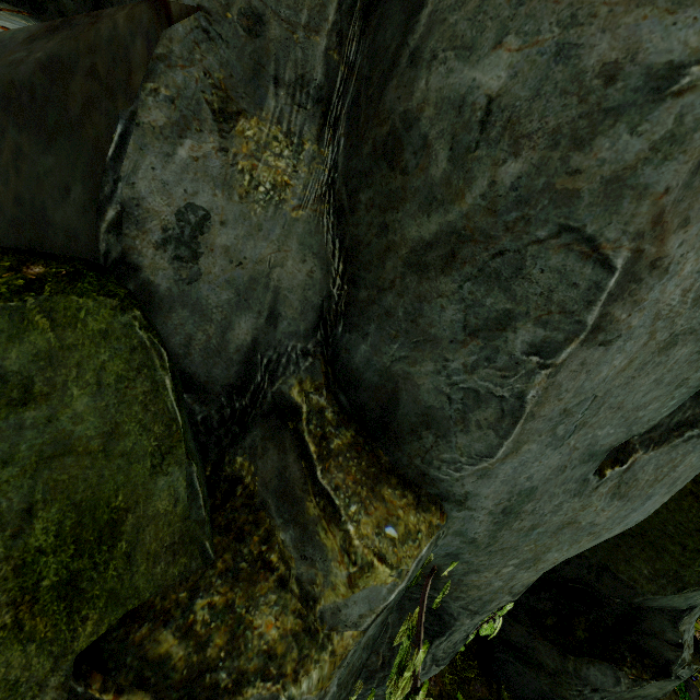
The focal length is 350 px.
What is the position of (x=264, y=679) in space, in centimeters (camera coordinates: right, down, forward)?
(-32, 121, 129)

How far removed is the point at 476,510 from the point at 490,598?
1.55 meters

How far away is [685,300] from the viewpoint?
1272mm

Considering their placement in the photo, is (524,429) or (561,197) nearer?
(561,197)

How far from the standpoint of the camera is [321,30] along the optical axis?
1.54m

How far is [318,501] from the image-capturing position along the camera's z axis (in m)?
1.52

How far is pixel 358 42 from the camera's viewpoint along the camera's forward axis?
156 cm

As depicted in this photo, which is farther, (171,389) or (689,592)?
(689,592)

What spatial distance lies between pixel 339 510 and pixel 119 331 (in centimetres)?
112

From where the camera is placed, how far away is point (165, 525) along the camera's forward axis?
4.44 ft

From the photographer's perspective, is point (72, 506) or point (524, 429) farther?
point (524, 429)

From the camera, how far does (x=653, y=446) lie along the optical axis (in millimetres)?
2078

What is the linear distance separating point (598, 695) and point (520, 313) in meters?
6.56

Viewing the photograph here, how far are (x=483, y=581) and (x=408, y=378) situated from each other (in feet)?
6.14

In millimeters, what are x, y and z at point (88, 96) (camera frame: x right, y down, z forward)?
(-930, -899, 1242)

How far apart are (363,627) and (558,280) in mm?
1571

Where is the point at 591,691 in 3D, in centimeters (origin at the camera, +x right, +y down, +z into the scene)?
(331, 470, 481)

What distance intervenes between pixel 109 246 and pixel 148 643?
1.44 metres

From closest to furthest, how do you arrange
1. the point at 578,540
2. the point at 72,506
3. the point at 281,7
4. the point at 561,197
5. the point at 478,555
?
the point at 561,197
the point at 72,506
the point at 281,7
the point at 478,555
the point at 578,540

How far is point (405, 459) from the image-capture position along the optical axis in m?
1.78

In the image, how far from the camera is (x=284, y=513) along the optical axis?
1.57 m

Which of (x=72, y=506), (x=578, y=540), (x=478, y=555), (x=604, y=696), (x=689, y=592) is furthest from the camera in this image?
(x=604, y=696)

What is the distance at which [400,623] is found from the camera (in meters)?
2.98
